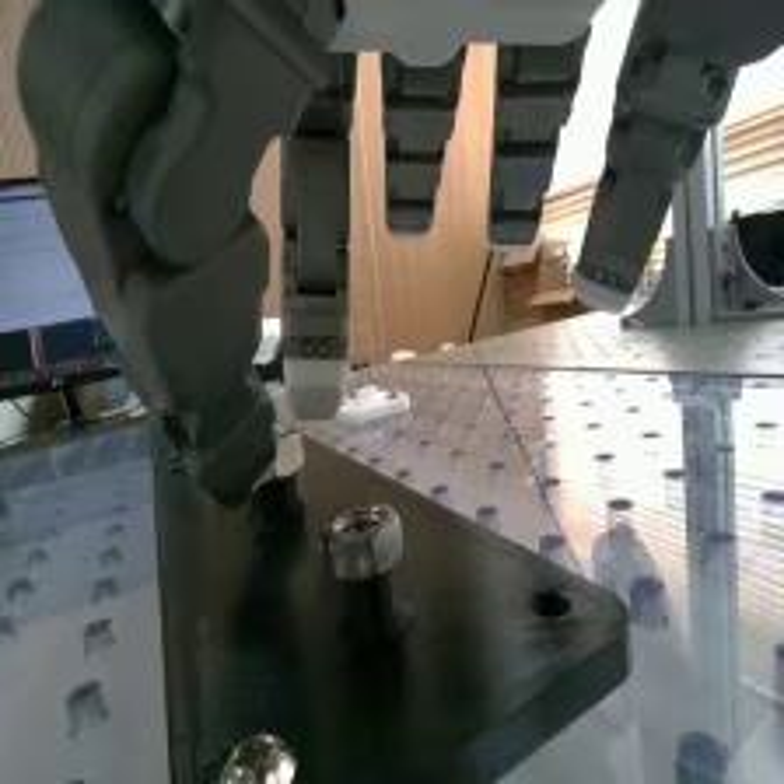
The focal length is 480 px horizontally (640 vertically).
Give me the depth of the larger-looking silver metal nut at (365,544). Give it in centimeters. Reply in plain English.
The camera is separated from the larger-looking silver metal nut at (365,544) by 7.9 cm.
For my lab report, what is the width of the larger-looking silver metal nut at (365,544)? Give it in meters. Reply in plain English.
From the image, the width of the larger-looking silver metal nut at (365,544) is estimated at 0.012 m.
